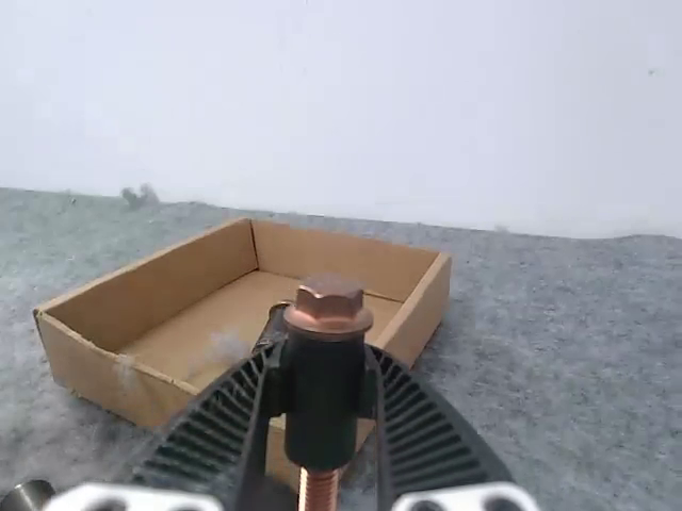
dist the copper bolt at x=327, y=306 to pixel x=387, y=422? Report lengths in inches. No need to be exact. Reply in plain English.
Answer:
The Euclidean distance from the copper bolt at x=327, y=306 to pixel x=387, y=422 measures 1 in.
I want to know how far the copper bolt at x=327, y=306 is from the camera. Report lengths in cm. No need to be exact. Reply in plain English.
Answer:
Relative to the camera, the copper bolt at x=327, y=306 sits at a depth of 11 cm.
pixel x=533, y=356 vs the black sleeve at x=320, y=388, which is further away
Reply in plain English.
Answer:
Between pixel x=533, y=356 and the black sleeve at x=320, y=388, the greater distance from the camera belongs to pixel x=533, y=356.
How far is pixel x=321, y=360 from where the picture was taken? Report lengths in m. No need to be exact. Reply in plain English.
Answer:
Pixel x=321, y=360 is at a depth of 0.11 m.
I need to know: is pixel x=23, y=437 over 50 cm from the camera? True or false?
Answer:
false
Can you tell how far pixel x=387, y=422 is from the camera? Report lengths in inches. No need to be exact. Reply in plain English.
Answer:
From the viewpoint of this photo, pixel x=387, y=422 is 4 in away.
